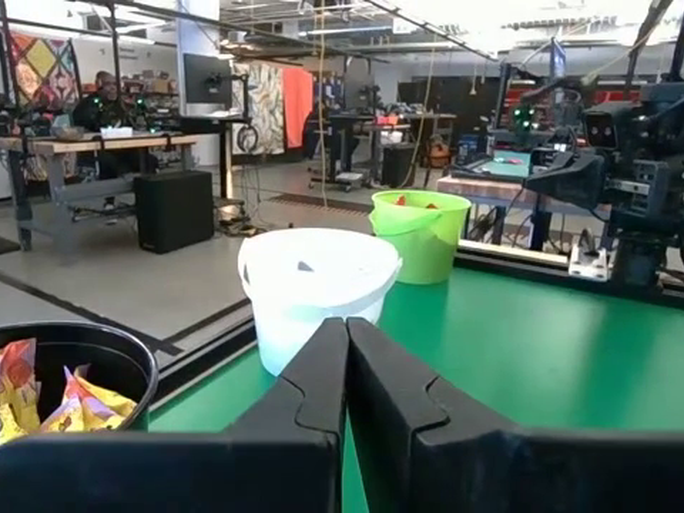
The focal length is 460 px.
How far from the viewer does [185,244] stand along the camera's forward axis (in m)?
3.656

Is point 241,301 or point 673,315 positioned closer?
point 673,315

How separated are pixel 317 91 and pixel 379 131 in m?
0.873

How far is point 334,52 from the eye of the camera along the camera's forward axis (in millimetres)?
5527

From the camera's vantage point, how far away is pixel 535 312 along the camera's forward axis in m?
0.611

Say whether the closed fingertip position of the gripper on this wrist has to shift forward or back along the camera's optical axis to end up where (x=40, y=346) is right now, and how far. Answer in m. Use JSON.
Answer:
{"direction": "forward", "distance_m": 0.157}

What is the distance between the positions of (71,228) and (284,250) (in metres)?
3.544

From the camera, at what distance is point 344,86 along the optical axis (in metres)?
5.443

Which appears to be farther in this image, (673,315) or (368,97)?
(368,97)

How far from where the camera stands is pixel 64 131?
2.940m

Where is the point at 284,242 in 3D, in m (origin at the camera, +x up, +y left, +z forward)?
(0.015, 0.064, 0.503)

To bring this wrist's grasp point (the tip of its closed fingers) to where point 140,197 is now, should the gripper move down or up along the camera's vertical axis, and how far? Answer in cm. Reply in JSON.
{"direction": "up", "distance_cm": 47.1}

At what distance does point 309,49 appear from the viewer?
18.383 feet

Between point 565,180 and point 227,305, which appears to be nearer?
point 565,180

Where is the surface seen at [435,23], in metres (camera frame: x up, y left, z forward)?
(2.582, -1.026, 5.199)

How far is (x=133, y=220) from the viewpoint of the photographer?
13.864ft

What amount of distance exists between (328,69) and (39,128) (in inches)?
139.12

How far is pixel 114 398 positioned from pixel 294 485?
24.9 cm

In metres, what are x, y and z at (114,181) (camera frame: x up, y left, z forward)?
(0.589, 1.786, 3.494)

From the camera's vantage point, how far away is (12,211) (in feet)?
14.692

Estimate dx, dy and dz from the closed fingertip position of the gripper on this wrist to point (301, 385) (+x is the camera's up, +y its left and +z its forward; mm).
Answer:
(0, 8, -39)

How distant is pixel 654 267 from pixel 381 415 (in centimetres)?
71.7

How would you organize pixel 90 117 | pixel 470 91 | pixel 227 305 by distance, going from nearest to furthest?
1. pixel 227 305
2. pixel 90 117
3. pixel 470 91

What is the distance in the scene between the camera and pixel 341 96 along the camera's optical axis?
5.520 meters

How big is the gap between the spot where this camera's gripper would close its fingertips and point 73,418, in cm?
19.6

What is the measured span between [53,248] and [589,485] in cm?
416.4

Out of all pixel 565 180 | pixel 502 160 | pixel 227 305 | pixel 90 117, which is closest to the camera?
pixel 565 180
